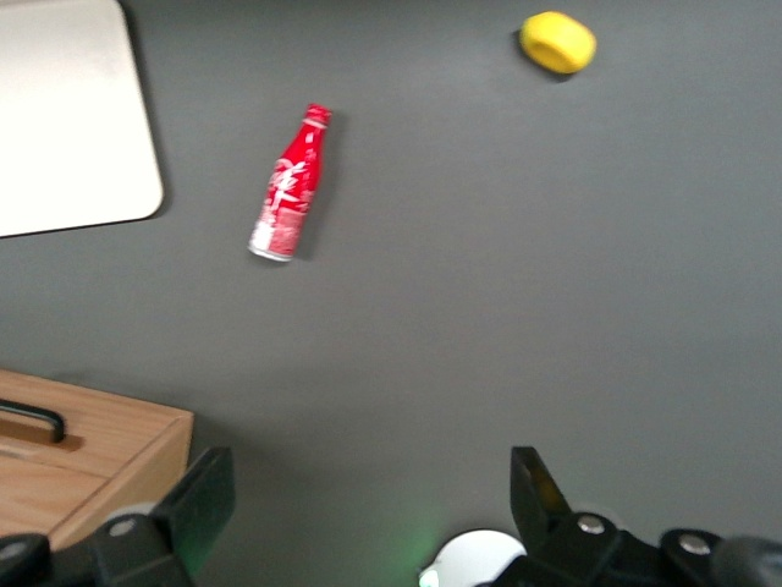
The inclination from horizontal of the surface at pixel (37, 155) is 0 deg.
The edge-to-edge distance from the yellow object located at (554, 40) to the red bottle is 23.6 cm.
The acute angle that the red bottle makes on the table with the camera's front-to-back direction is 20 deg.
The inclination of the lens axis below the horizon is 78 deg.
